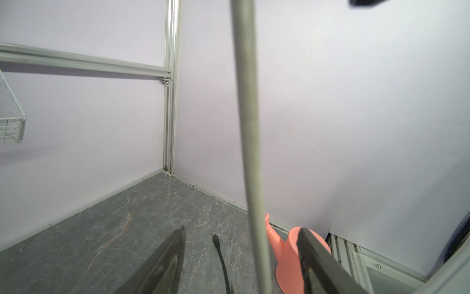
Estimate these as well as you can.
Query: Is the pink watering can within a radius of 300 millimeters around the gripper fingertips? Return JSON.
Result: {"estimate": false}
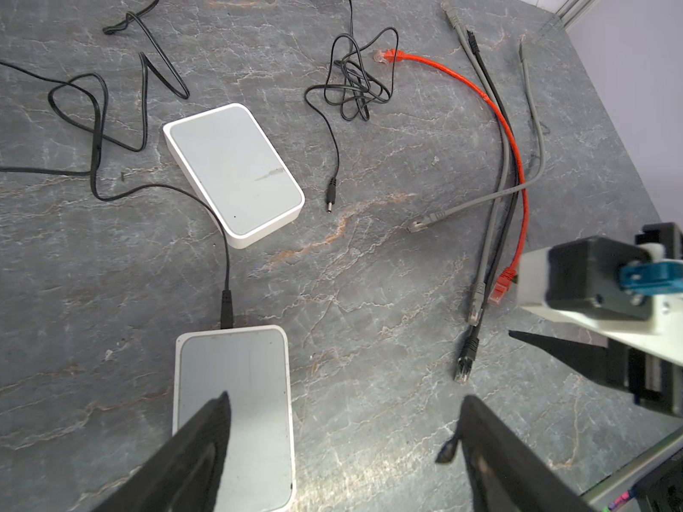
Query: Is the black plug at [331, 187] within a radius of 100 millimeters around the gripper fingertips? Return JSON.
Result: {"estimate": false}
